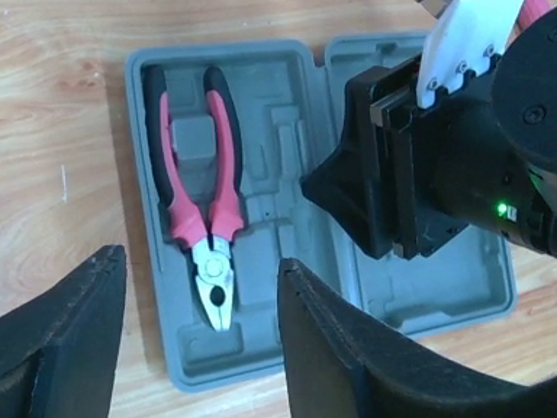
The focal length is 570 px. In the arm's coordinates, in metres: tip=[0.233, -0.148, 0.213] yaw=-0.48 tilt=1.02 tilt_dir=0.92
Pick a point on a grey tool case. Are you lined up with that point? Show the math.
Grey tool case: pixel (286, 99)
Where the gripper would land if lowered straight down: (114, 261)
Gap right in the image ≈ 0.102 m
Gap up in the image ≈ 0.106 m
Image right, in the arm's axes = (cos(yaw), sin(yaw)) = (cos(-0.48), sin(-0.48)) = (0.887, -0.462)
Image up, in the arm's axes = (-sin(yaw), cos(yaw)) = (0.462, 0.887)
Move = gap right · image right + gap up · image up = 0.102 · (0.887, -0.462) + 0.106 · (0.462, 0.887) = (0.139, 0.047) m
Target = tip + move = (0.233, -0.148) + (0.139, 0.047) = (0.372, -0.101) m
Distance to move = √(0.139² + 0.047²) = 0.147 m
Lined up (within 0.02 m)? 0.147 ≥ 0.02, so no
